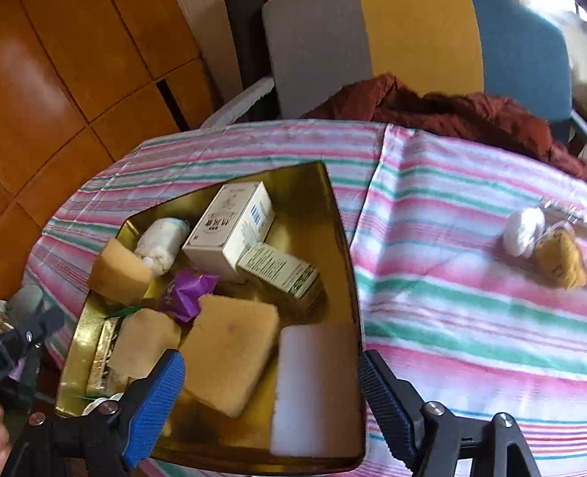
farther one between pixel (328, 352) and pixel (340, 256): Pixel (340, 256)
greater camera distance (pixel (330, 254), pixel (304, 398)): Pixel (330, 254)
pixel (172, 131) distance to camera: 44.0 in
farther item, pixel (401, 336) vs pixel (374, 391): Pixel (401, 336)
